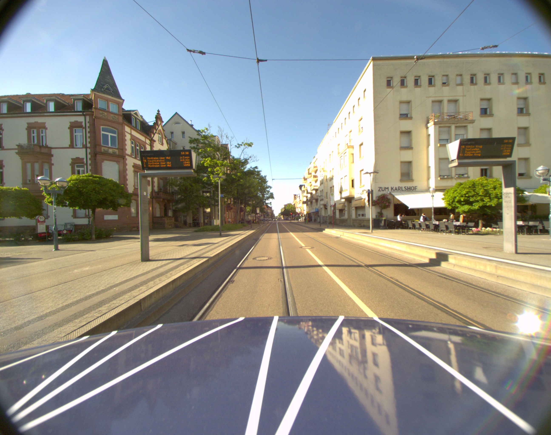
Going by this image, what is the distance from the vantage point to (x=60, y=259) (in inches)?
348

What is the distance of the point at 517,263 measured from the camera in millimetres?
5294

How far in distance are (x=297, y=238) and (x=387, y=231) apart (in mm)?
8664

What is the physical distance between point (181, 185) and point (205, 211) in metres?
15.3

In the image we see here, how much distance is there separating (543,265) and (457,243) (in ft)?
15.0

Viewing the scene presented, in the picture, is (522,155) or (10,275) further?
(522,155)

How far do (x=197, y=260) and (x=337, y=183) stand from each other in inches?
1247

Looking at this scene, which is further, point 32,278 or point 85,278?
point 32,278

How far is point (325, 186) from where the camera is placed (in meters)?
40.2

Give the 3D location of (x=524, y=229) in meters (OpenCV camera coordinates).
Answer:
(16.02, 0.62, 12.49)

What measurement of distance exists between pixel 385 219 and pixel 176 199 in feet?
112

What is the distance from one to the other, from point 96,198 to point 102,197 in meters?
0.39

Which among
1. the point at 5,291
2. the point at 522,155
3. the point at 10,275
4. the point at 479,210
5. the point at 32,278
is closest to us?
the point at 5,291

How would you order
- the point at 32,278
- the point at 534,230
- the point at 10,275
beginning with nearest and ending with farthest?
the point at 32,278, the point at 10,275, the point at 534,230

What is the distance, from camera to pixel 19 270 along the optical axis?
7022 mm

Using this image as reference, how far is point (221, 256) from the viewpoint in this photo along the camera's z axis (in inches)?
290

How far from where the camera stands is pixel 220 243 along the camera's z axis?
1119 centimetres

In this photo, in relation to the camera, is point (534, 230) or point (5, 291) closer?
point (5, 291)

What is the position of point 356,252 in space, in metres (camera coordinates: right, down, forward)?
(3.69, 1.49, 8.89)

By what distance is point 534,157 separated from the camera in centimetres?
2088

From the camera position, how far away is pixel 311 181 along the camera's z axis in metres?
58.1

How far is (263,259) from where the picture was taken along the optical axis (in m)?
7.93

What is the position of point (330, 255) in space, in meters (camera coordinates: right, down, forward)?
(2.28, 1.53, 8.25)
